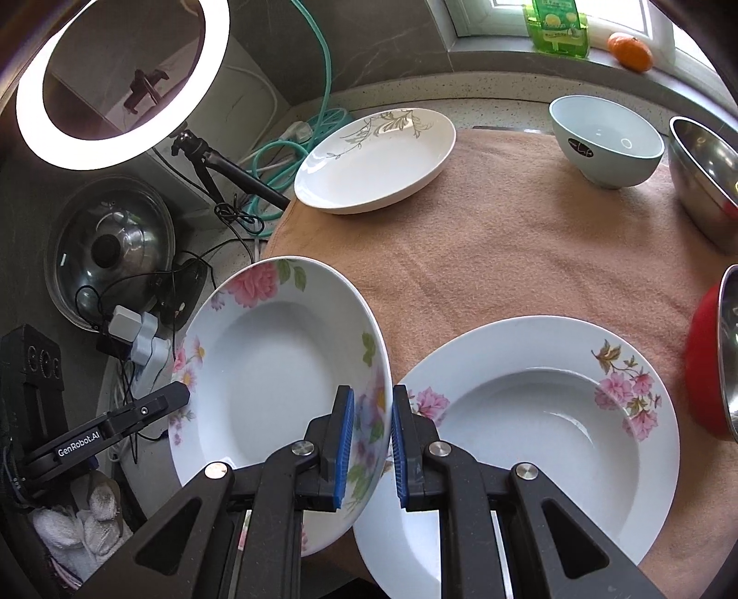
The surface at column 598, row 195 — depth? Roughly is fine.
About 0.17 m

Could you estimate how far the surface at column 223, row 173 is from the camera? Roughly is fine.
About 0.29 m

Order the surface at column 322, row 185 and the surface at column 254, row 349 by distance to the camera: which is closest?
The surface at column 254, row 349

How far from the camera would you say the surface at column 398, row 328 is? Roughly is fine.
About 0.20 m

Which one is closer to the lens, the surface at column 451, row 335 or the surface at column 490, row 434, in this image?
The surface at column 490, row 434

